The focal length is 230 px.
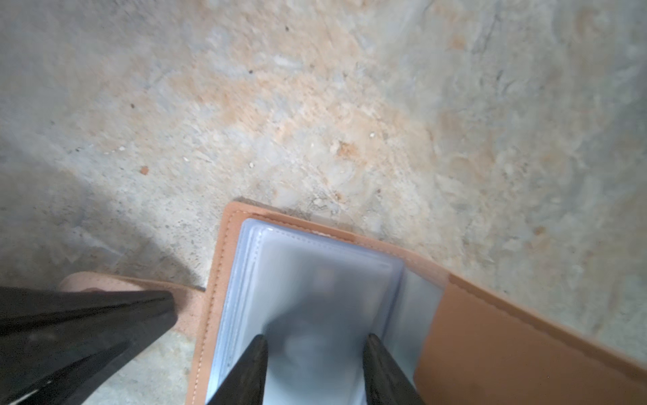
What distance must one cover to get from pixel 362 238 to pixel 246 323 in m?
0.068

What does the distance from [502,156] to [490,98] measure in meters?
0.024

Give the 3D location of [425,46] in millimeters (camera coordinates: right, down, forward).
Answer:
(46, -65, 94)

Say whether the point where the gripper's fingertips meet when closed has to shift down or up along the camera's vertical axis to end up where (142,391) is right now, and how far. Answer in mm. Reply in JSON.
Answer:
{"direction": "down", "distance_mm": 31}

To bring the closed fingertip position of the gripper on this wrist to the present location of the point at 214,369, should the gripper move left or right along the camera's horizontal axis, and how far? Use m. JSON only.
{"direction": "left", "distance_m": 0.049}

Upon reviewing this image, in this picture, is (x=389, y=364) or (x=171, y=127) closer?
(x=389, y=364)

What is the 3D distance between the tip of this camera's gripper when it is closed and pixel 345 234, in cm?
4.5

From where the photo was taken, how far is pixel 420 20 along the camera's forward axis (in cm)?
9.3

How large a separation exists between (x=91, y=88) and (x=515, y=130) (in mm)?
182

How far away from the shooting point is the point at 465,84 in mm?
96

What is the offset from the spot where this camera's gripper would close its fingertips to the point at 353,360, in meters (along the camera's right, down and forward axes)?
(0.019, 0.017, 0.018)

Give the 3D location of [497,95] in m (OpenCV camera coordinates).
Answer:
(0.078, -0.047, 0.096)

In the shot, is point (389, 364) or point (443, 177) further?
point (443, 177)

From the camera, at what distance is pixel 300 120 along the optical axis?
97mm

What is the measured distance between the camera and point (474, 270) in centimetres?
10.5

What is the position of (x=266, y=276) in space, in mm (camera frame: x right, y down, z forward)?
(-22, 27, 108)

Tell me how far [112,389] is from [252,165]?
12.5 cm

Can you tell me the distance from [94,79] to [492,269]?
0.191 m

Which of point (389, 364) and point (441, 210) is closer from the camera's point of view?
point (389, 364)

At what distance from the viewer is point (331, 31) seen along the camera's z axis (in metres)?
0.093

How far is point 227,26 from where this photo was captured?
9.3cm

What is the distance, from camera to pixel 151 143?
3.88 inches

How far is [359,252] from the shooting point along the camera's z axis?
0.104 metres

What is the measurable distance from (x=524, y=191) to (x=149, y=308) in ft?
0.540

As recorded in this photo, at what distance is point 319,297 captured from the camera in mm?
110
